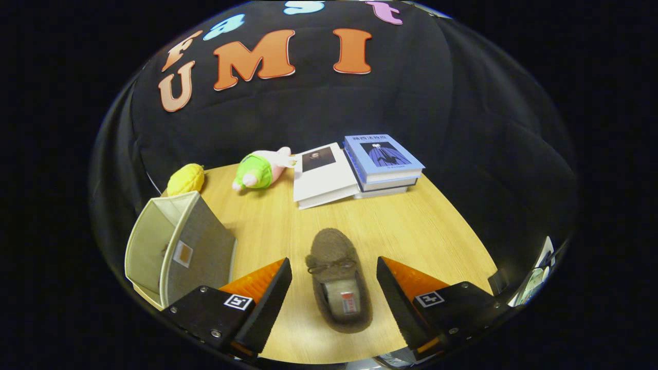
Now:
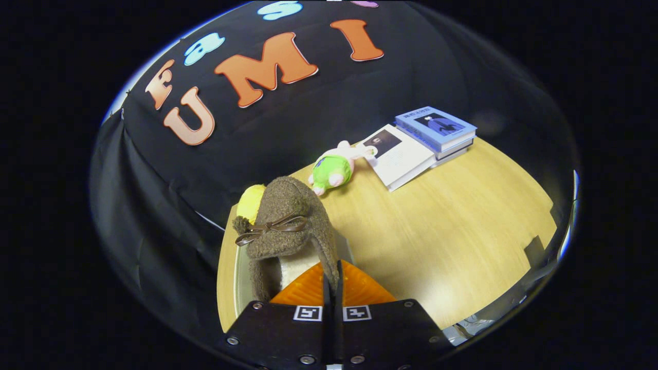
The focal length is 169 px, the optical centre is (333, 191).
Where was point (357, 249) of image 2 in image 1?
[240, 253]
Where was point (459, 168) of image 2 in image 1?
[387, 204]
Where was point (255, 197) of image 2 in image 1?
[187, 174]
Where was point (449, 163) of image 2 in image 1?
[378, 199]
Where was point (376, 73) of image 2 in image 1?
[353, 88]
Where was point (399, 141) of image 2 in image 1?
[333, 160]
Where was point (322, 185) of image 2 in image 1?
[239, 182]
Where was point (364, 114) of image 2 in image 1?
[323, 126]
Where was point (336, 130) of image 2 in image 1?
[290, 135]
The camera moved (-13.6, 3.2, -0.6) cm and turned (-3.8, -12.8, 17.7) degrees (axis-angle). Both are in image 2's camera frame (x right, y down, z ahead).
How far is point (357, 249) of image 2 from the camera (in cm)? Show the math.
Same point in image 1: (240, 253)
Lens distortion: too large to triangulate
Depth: about 36.5 cm
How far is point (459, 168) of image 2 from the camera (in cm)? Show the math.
Same point in image 1: (387, 204)
Lens distortion: too large to triangulate
Depth: about 38.5 cm
